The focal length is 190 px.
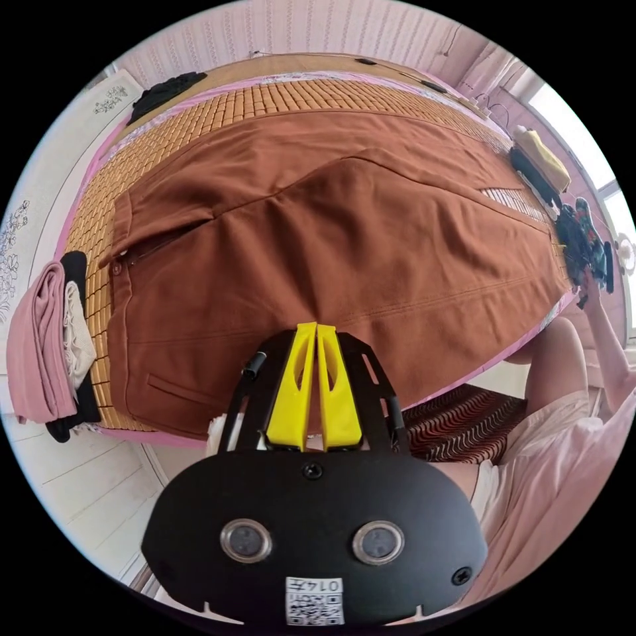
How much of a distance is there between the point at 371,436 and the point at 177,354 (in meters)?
0.191

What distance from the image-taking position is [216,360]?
15.6 centimetres

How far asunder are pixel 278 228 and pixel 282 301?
0.071m

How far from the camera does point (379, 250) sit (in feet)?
0.565

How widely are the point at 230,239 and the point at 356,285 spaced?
0.419 ft

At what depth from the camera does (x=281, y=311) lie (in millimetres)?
156

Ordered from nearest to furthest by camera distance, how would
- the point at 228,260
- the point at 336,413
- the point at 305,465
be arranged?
the point at 305,465
the point at 336,413
the point at 228,260

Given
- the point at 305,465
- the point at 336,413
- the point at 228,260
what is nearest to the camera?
the point at 305,465

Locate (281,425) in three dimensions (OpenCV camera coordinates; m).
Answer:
(-0.015, 0.038, 0.063)

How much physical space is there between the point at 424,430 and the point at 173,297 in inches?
19.36

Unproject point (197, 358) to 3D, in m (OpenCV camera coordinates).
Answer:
(-0.121, 0.033, 0.156)

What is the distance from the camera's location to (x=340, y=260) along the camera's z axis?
16.6 centimetres

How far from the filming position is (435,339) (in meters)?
0.180

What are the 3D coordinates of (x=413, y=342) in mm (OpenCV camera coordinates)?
(93, 19, 176)

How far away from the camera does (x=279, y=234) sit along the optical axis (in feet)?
0.518

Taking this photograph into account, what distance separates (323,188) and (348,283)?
0.106 metres

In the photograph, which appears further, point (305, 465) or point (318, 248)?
point (318, 248)

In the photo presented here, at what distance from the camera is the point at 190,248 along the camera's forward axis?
0.504ft

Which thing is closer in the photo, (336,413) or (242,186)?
(336,413)

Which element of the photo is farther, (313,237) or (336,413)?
(313,237)

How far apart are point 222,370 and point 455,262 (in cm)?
27.9

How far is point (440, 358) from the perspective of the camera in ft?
0.597

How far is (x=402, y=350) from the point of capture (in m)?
0.174
